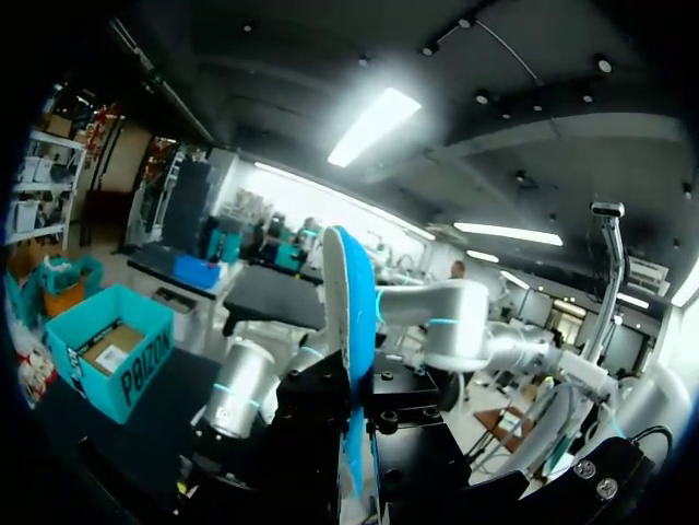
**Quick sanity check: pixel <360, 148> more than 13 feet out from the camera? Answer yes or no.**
no

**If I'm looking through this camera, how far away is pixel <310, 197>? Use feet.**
about 19.7 feet

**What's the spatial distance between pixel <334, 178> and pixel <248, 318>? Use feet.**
about 17.5 feet

